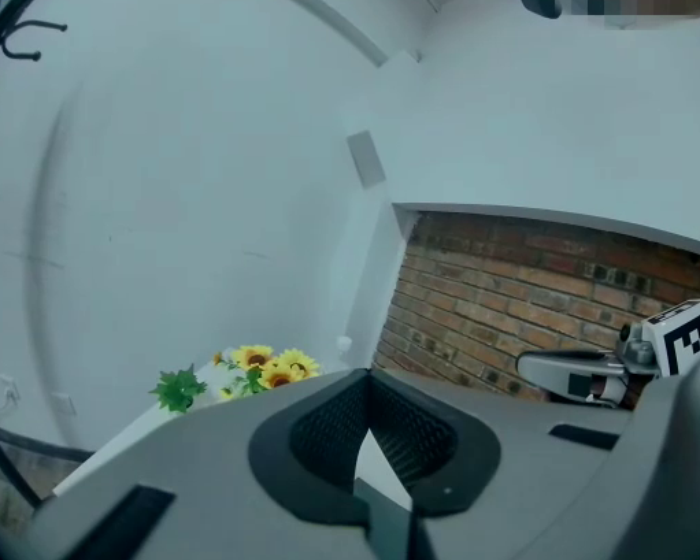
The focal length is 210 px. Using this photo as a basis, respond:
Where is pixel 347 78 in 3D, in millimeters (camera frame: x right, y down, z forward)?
(-34, -880, 677)

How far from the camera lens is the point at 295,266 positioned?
800mm

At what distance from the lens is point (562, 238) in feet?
1.448

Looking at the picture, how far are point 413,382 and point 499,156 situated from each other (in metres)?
0.726

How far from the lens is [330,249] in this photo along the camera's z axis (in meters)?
0.870

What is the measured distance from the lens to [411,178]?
0.746 m

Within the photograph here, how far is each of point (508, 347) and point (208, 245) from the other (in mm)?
1021

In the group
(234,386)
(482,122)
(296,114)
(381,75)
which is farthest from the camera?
(381,75)

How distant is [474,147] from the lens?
21.56 inches

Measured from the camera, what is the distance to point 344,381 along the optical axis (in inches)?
3.76

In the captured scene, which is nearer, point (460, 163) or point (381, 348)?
point (460, 163)

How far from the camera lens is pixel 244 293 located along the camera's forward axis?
2.346ft

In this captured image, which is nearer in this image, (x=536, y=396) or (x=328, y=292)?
(x=536, y=396)

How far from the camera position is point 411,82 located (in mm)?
717

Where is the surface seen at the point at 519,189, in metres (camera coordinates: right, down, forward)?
(0.476, -0.253, 0.439)

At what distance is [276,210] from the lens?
704mm

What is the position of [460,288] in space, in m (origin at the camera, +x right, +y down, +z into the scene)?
(0.406, 0.034, 0.696)

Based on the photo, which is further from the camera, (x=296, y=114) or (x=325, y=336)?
(x=325, y=336)

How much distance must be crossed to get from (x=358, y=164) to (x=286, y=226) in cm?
41.6

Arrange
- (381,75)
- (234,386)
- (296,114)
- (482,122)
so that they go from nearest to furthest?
(234,386)
(482,122)
(296,114)
(381,75)

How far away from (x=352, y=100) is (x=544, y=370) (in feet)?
3.509

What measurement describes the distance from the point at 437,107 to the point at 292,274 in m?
0.946

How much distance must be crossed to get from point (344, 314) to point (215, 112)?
34.35 inches
